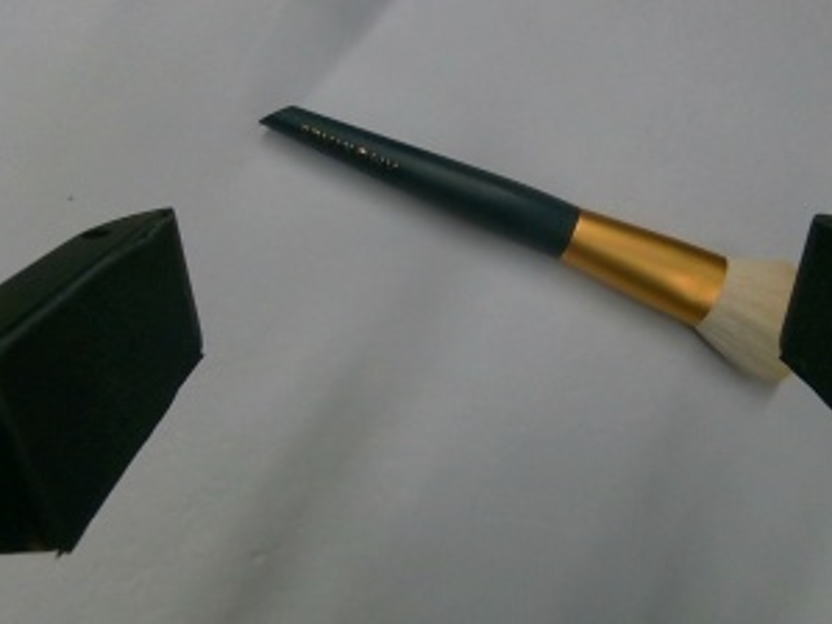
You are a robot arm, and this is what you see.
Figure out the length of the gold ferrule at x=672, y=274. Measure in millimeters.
My estimate is 45 mm.
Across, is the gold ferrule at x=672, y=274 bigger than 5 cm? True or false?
false
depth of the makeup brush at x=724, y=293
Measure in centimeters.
17.4 cm or so.
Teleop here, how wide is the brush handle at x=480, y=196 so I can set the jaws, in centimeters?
It's about 1.3 cm across.
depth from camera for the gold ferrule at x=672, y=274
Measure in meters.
Its depth is about 0.176 m.
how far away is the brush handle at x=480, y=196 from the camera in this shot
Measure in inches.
7.0 in from the camera.
